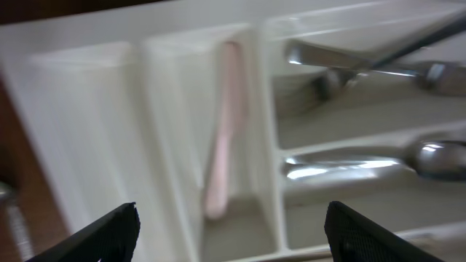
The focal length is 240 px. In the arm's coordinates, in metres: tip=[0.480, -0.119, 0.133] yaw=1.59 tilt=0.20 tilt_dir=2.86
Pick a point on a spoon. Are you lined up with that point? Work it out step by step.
Spoon: at (435, 157)
Spot straight below the gripper: (224, 130)
Offset right in the picture ≈ 0.212 m
Offset up in the picture ≈ -0.027 m
Picture right, in the arm's axes = (cos(yaw), sin(yaw)) = (cos(1.59), sin(1.59)) = (-0.019, 1.000)
Picture up, in the arm's axes = (-sin(yaw), cos(yaw)) = (-1.000, -0.019)
Move = offset right × picture right + offset up × picture up = 0.212 × (-0.019, 1.000) + (-0.027) × (-1.000, -0.019) = (0.023, 0.213) m
Goal = tip + move = (0.480, -0.119) + (0.023, 0.213) = (0.503, 0.094) m
Distance to move = √(0.023² + 0.213²) = 0.214 m
Lined up (within 0.02 m)? 0.214 ≥ 0.02, so no
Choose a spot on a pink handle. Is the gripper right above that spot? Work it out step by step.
Pink handle: at (215, 204)
Spot straight below the gripper: (224, 130)
Offset right in the picture ≈ -0.009 m
Offset up in the picture ≈ -0.081 m
Picture right, in the arm's axes = (cos(yaw), sin(yaw)) = (cos(1.59), sin(1.59)) = (-0.019, 1.000)
Picture up, in the arm's axes = (-sin(yaw), cos(yaw)) = (-1.000, -0.019)
Move = offset right × picture right + offset up × picture up = -0.009 × (-0.019, 1.000) + (-0.081) × (-1.000, -0.019) = (0.081, -0.007) m
Goal = tip + move = (0.480, -0.119) + (0.081, -0.007) = (0.561, -0.126) m
Distance to move = √(0.081² + (-0.007)²) = 0.081 m
Lined up (within 0.02 m)? 0.081 ≥ 0.02, so no
